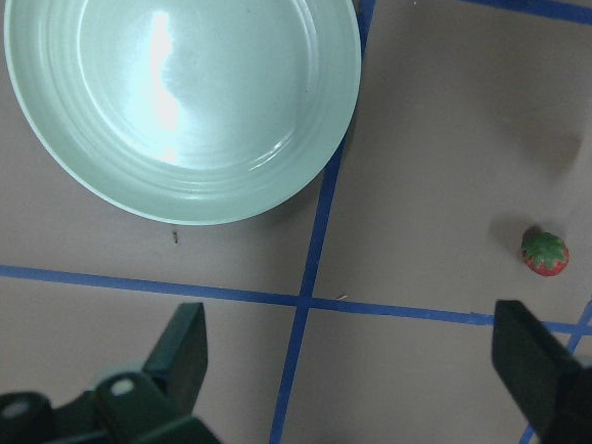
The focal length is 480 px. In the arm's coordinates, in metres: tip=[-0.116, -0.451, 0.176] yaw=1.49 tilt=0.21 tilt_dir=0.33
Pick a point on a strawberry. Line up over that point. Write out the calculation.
Strawberry: pixel (545, 254)
Spot straight below the gripper: (316, 166)
Gap right in the image: about 0.161 m
Gap up in the image: about -0.074 m
Image right, in the arm's axes = (cos(yaw), sin(yaw)) = (cos(1.49), sin(1.49)) = (0.081, 0.997)
Image up, in the arm's axes = (-sin(yaw), cos(yaw)) = (-0.997, 0.081)
Move = gap right * image right + gap up * image up = 0.161 * (0.081, 0.997) + (-0.074) * (-0.997, 0.081) = (0.087, 0.155) m
New position = tip + move = (-0.116, -0.451) + (0.087, 0.155) = (-0.029, -0.296) m
Length of the move = sqrt(0.087^2 + 0.155^2) = 0.178 m
Lined up before moving (within 0.02 m)? 0.178 >= 0.02, so no
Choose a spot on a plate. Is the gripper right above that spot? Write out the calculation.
Plate: pixel (186, 81)
Spot straight below the gripper: (316, 166)
Gap right in the image: about -0.076 m
Gap up in the image: about 0.052 m
Image right, in the arm's axes = (cos(yaw), sin(yaw)) = (cos(1.49), sin(1.49)) = (0.081, 0.997)
Image up, in the arm's axes = (-sin(yaw), cos(yaw)) = (-0.997, 0.081)
Move = gap right * image right + gap up * image up = -0.076 * (0.081, 0.997) + 0.052 * (-0.997, 0.081) = (-0.058, -0.072) m
New position = tip + move = (-0.116, -0.451) + (-0.058, -0.072) = (-0.174, -0.523) m
Length of the move = sqrt((-0.058)^2 + (-0.072)^2) = 0.092 m
Lined up (within 0.02 m)? 0.092 >= 0.02, so no
